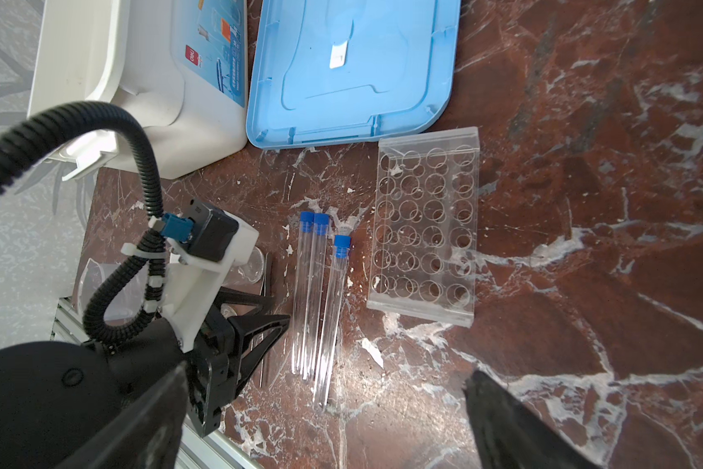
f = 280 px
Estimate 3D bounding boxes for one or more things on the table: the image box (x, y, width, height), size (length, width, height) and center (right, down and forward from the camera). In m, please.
1. clear plastic well plate: [367, 127, 112, 200]; [0.133, 0.085, 0.032]; [0.055, -0.007, 0.240] m

